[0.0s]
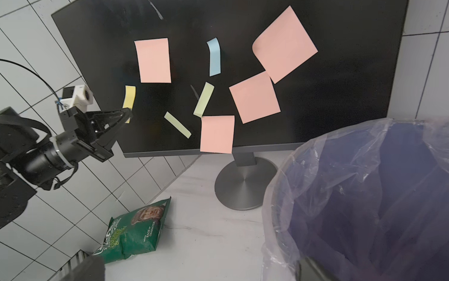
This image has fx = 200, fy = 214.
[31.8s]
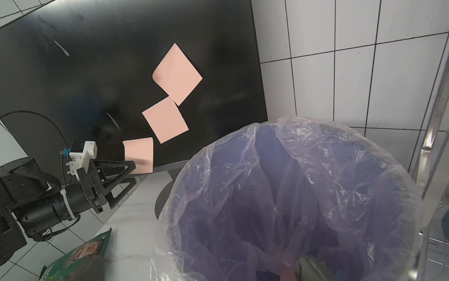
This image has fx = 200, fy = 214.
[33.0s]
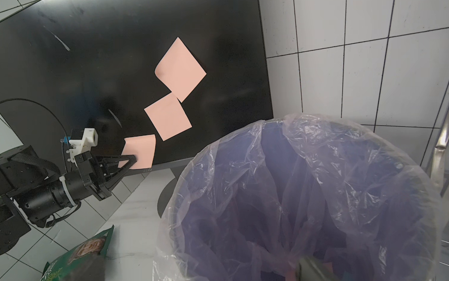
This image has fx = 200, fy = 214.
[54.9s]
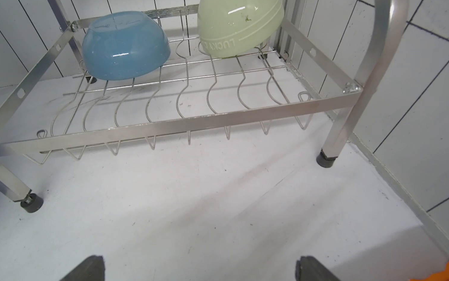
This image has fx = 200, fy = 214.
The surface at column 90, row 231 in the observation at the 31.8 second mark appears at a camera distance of 0.681m.
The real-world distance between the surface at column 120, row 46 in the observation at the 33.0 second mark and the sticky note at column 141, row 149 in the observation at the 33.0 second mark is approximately 0.188m.
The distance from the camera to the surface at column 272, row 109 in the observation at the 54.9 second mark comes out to 0.160m.
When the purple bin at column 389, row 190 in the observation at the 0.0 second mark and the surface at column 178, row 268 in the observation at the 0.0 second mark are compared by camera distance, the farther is the surface at column 178, row 268 in the observation at the 0.0 second mark.
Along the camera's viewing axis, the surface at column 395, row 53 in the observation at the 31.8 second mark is 0.378m out.
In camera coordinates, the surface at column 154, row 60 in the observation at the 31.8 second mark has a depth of 0.373m.
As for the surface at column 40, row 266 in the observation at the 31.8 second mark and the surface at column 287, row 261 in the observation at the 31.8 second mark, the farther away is the surface at column 40, row 266 in the observation at the 31.8 second mark.
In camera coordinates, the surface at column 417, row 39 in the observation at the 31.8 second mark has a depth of 0.357m.
